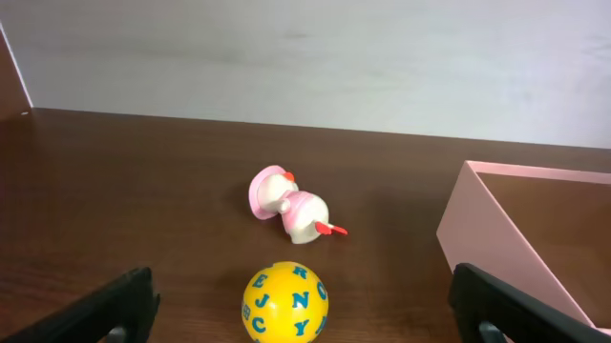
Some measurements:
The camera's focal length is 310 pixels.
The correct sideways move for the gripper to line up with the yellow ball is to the left.
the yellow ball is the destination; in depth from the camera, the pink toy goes closer
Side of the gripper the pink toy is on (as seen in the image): left
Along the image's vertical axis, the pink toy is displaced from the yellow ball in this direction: up.
